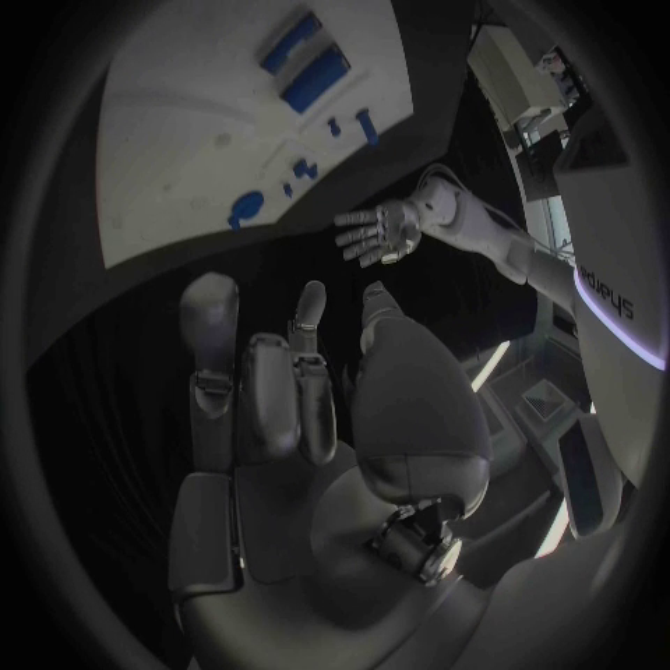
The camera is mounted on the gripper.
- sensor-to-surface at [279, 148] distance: 24.7 cm
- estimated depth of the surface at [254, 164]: 24.8 cm
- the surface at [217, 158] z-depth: 18.5 cm
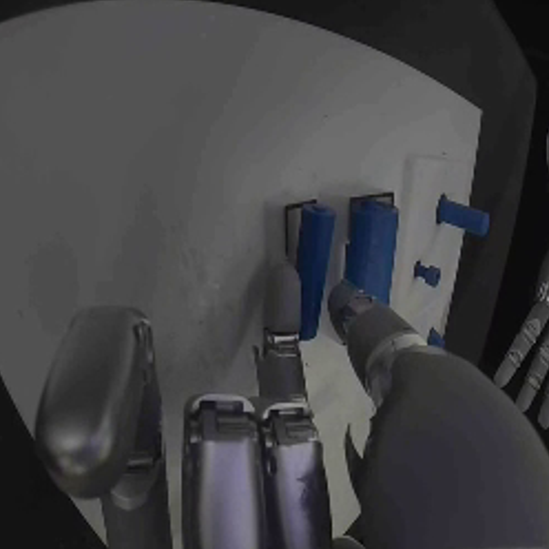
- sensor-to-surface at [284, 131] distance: 13.3 cm
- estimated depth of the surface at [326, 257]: 13.6 cm
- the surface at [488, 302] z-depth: 47.2 cm
